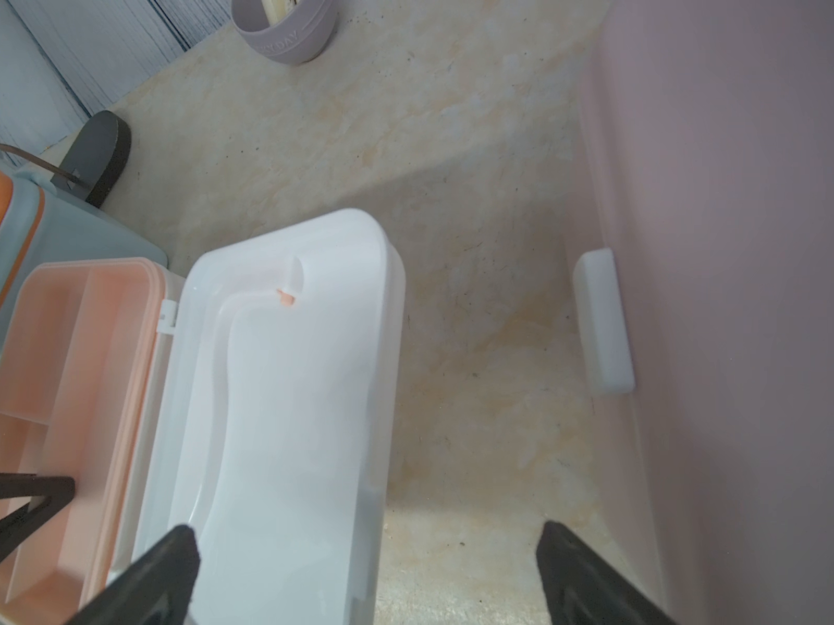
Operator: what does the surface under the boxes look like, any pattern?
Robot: It's beige with a mottled, stone-like pattern and darker tan patches.
Operator: Suppose you drive the end effector forward by 3.1 cm. Would you still come up short of the spot at pixel column 743, row 271? Reply YES or NO.
Robot: NO
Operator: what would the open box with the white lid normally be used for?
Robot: It's normally used for storing or carrying small items, possibly food.
Operator: Should the hand be moved left or right to match up with the spot at pixel column 743, row 271?
Robot: right
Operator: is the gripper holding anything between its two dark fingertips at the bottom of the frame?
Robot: No, nothing held between them.
